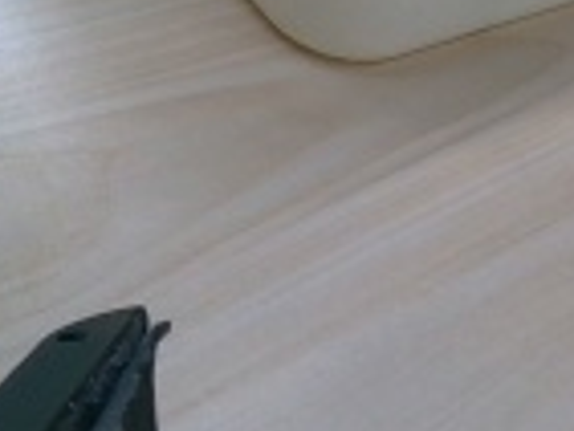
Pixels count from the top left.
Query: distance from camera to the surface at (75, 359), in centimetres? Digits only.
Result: 8.8
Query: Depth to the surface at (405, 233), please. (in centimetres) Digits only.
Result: 20.0
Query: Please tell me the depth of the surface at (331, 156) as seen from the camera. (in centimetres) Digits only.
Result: 21.3
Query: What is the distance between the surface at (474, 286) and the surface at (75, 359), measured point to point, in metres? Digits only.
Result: 0.123
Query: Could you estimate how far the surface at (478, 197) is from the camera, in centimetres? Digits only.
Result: 21.2
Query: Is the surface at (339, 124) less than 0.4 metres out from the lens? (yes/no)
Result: yes
